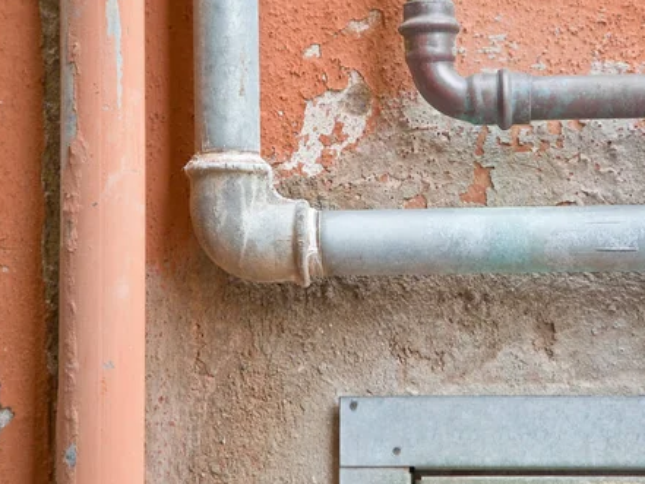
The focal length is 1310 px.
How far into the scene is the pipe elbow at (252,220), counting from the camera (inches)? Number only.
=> 25.9
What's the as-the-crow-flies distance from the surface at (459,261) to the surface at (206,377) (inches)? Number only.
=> 6.0
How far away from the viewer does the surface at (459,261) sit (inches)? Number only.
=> 25.9
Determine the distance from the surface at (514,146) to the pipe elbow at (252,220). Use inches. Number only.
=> 5.7
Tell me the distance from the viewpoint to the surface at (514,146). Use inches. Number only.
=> 27.1
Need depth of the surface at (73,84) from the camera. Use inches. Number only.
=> 25.9
